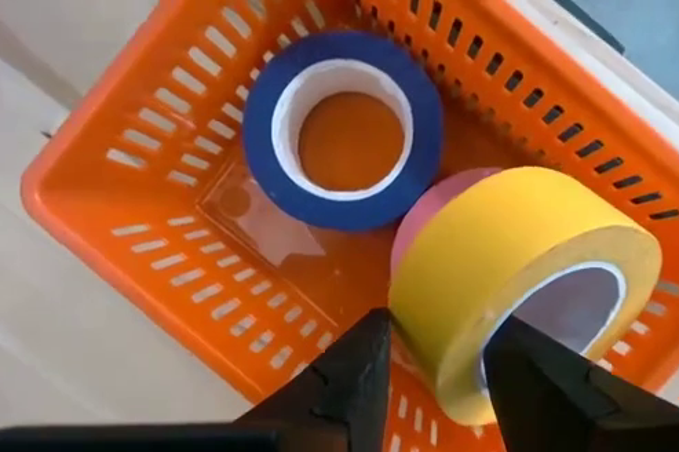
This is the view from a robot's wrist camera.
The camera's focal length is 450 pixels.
Distance from the claw tips to the yellow tape roll seen at column 529, row 262 is estimated at 35 mm.
The sideways correction needed to align the end effector with the blue roll seen at column 343, row 131 is 32 mm to the left.
In the wrist camera image, the vertical offset of the blue roll seen at column 343, row 131 from the gripper's pointing line is 39 mm up.
